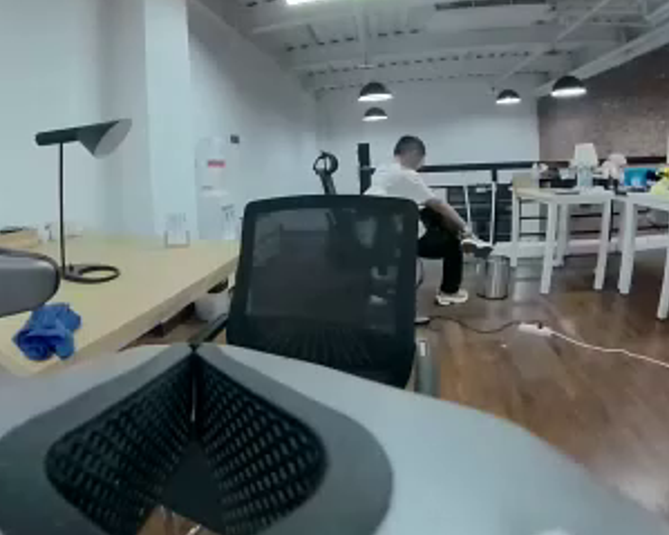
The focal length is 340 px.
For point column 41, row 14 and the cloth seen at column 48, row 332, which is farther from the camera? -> Of point column 41, row 14 and the cloth seen at column 48, row 332, the more distant from the viewpoint is point column 41, row 14.
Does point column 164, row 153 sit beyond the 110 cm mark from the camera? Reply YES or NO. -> YES
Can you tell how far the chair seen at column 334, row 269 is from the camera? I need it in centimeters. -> The estimated depth of the chair seen at column 334, row 269 from the camera is 90.5 cm.
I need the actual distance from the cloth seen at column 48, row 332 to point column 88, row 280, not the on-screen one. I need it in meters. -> Taking depth into account, the cloth seen at column 48, row 332 and point column 88, row 280 are 0.449 m apart.
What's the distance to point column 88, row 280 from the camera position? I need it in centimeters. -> Relative to the camera, point column 88, row 280 sits at a depth of 81.0 cm.
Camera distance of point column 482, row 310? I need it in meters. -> Point column 482, row 310 has a depth from the camera of 2.573 m.
